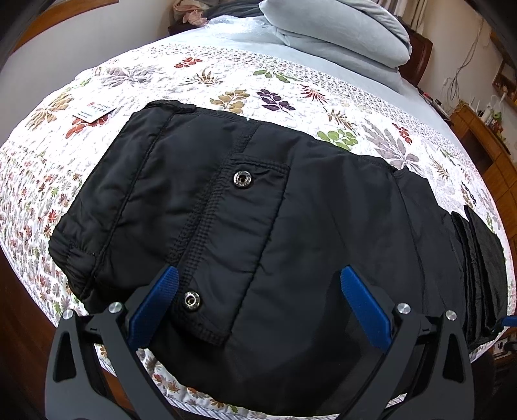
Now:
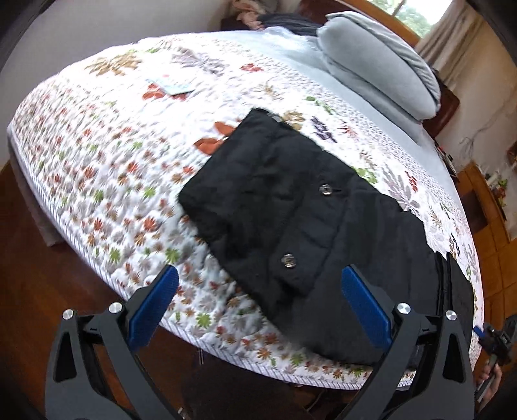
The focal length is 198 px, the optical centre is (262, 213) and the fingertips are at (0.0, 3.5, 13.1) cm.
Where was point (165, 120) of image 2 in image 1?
[80, 154]
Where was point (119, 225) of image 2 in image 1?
[54, 278]
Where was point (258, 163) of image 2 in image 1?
[136, 178]
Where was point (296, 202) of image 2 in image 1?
[198, 212]
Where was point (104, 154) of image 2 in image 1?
[34, 210]
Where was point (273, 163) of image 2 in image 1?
[159, 169]
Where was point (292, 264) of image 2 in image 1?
[195, 305]
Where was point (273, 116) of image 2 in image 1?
[167, 104]
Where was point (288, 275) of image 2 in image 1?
[190, 322]
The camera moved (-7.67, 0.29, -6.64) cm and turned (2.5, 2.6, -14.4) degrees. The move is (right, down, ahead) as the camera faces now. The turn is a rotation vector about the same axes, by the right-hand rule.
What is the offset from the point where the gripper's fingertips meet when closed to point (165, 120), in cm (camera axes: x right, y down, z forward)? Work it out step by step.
Match in image 1: (80, 154)
Lens distortion: too large to triangulate
Depth: about 21.9 cm
Right of the camera: about -12.9 cm
Down from the camera: about -12.5 cm
From the fingertips = (right, down, depth) - fingertips = (-12.9, -12.5, 21.9) - (0.0, 3.5, 13.1) = (-12.9, -16.0, 8.8) cm
Between the fingers? no
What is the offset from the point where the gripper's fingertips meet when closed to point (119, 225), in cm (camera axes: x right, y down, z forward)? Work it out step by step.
Match in image 1: (54, 278)
Lens distortion: too large to triangulate
Depth: about 15.3 cm
Right of the camera: about -13.6 cm
Down from the camera: about 1.1 cm
From the fingertips = (right, down, depth) - fingertips = (-13.6, 1.1, 15.3) - (0.0, 3.5, 13.1) = (-13.6, -2.4, 2.2) cm
Between the fingers? no
